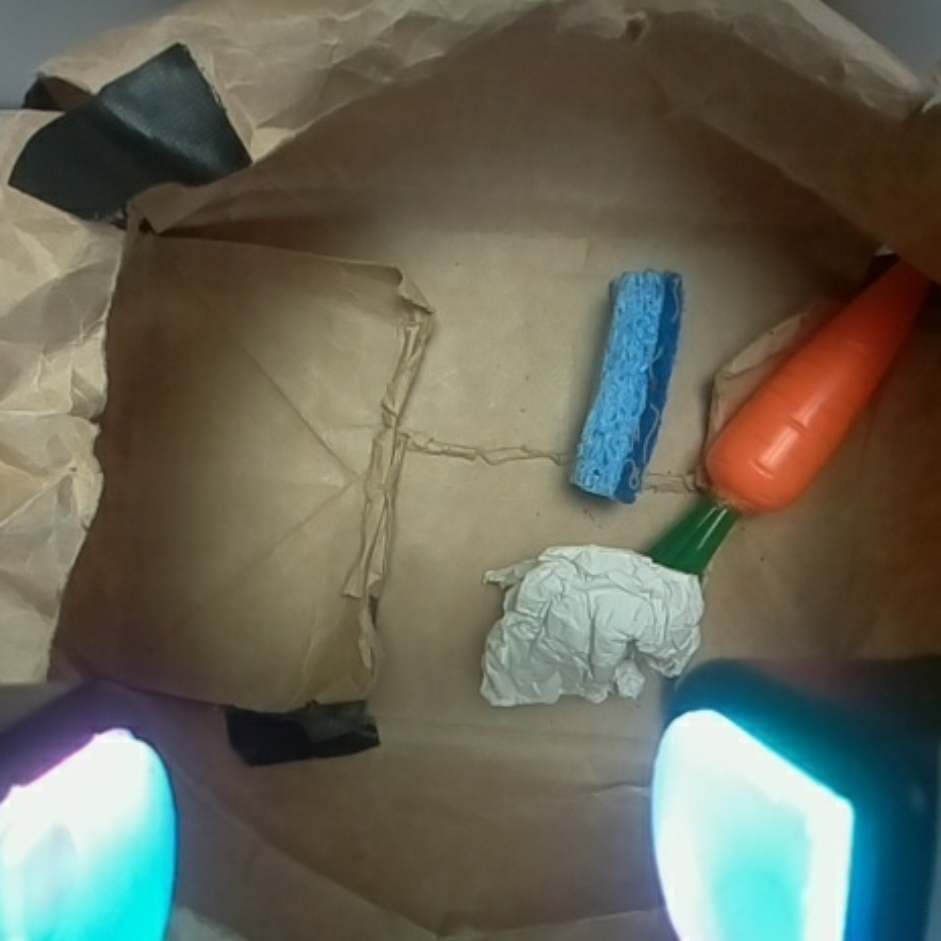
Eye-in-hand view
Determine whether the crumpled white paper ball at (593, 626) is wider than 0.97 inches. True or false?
True.

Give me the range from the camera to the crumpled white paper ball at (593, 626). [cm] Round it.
It's roughly 18 centimetres from the lens.

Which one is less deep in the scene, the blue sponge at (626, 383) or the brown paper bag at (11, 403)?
The brown paper bag is closest.

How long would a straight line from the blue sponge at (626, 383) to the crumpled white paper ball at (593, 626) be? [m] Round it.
Close to 0.07 metres.

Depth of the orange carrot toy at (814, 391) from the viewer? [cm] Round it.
19 centimetres from the camera.

